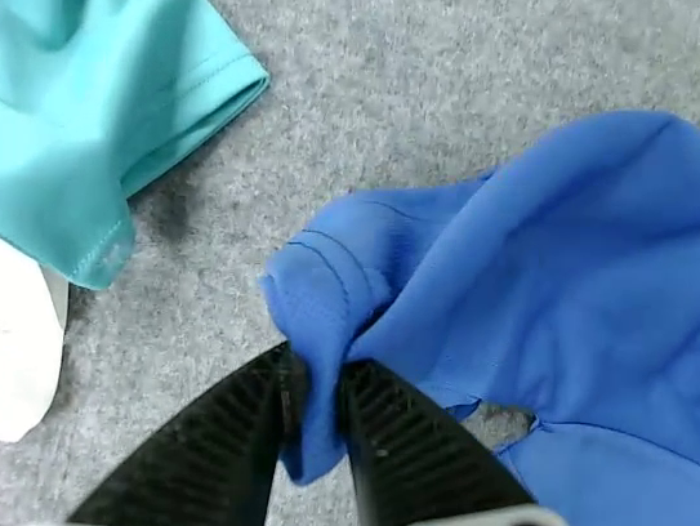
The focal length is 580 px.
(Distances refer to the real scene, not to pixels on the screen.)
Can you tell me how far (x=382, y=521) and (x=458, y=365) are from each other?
13.6 centimetres

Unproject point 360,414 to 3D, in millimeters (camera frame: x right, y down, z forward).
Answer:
(2, 28, 109)

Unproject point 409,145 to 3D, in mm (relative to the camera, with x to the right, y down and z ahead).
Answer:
(26, -52, 257)

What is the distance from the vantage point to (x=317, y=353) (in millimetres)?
134

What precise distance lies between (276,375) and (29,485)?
8.05 inches

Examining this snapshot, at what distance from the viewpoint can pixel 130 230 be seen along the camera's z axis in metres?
0.217

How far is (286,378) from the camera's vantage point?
120 millimetres

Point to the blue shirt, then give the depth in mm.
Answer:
[560, 280], 216 mm

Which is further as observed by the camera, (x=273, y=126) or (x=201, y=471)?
(x=273, y=126)

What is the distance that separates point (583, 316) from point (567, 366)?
0.021 meters

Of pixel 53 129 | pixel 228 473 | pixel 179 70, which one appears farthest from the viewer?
pixel 179 70

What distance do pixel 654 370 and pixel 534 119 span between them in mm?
115

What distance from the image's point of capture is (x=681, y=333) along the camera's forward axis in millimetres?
227

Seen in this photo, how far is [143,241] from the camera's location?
9.98 inches

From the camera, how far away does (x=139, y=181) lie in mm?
237

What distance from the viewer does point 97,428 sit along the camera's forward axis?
25.9 cm

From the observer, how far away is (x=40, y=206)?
191 millimetres

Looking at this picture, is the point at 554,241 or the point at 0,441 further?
the point at 0,441
